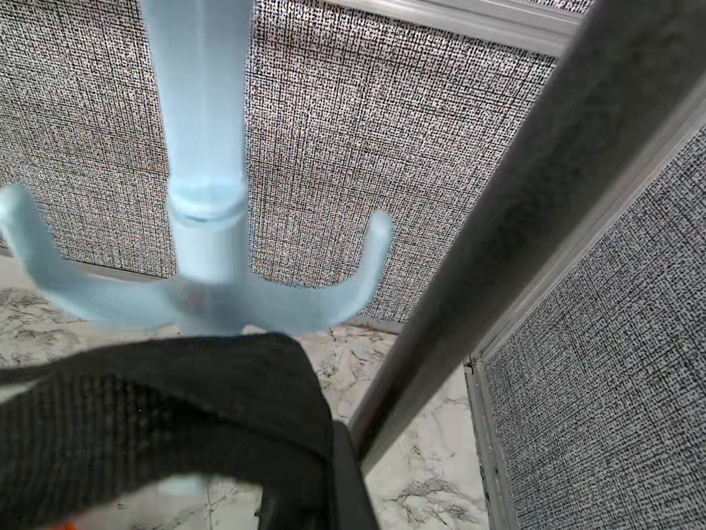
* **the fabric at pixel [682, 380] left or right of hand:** Right
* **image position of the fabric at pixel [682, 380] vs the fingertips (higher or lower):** Higher
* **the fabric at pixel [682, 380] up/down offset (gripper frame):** 7 in down
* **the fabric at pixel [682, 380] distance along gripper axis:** 8 in
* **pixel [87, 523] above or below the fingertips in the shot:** Below
